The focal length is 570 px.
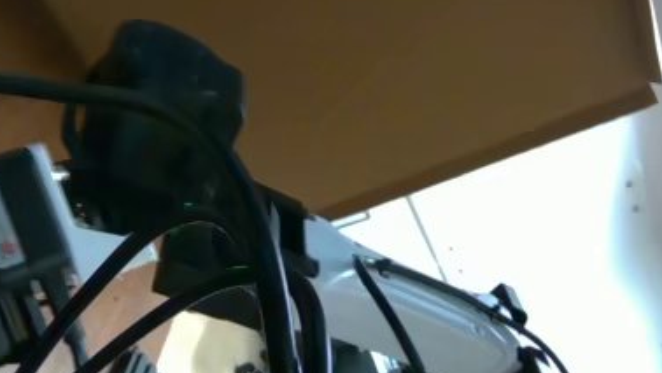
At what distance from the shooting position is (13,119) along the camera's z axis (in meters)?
0.672

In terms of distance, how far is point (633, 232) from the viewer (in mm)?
2949

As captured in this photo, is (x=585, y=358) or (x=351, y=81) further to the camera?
(x=585, y=358)

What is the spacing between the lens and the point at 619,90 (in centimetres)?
86.4

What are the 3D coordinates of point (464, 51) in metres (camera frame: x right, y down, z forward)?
(0.194, -0.195, 0.850)

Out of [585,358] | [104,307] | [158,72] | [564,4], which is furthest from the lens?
[585,358]

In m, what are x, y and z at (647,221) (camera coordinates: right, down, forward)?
(1.600, 0.180, 2.921)

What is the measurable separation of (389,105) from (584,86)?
287 mm

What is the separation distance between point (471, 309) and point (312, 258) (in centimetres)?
12.9

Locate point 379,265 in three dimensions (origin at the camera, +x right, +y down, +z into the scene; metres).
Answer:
(0.030, 0.050, 0.361)

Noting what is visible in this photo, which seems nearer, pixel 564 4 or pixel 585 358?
pixel 564 4

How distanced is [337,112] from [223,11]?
8.90 inches

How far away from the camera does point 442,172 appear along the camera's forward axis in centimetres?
93.3

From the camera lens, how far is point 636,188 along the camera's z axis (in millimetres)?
2860

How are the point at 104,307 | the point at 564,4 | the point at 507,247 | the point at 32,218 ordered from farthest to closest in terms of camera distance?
the point at 507,247 → the point at 564,4 → the point at 104,307 → the point at 32,218

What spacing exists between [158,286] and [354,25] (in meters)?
0.624

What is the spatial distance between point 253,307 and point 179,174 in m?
0.087

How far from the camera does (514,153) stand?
3.003 ft

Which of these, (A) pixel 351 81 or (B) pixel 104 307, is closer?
(B) pixel 104 307

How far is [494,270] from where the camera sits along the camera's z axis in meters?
3.089

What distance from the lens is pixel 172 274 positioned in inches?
11.68

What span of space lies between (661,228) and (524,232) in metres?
0.654

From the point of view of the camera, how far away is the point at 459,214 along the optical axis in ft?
9.758
